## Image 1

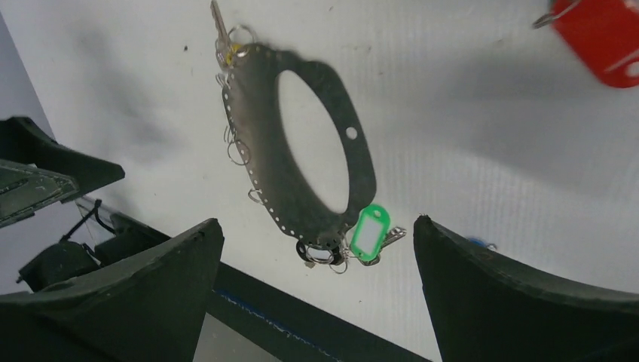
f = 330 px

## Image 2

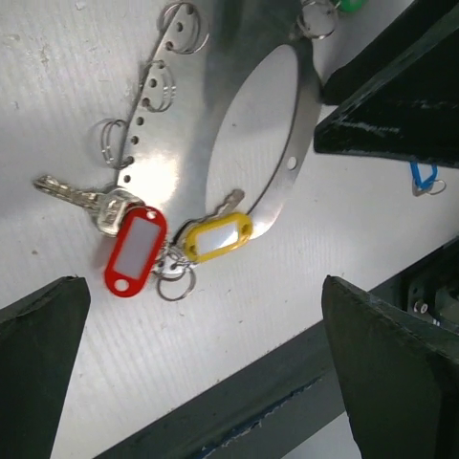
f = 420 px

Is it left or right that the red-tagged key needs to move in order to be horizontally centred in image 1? left
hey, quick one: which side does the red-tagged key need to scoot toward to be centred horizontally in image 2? right
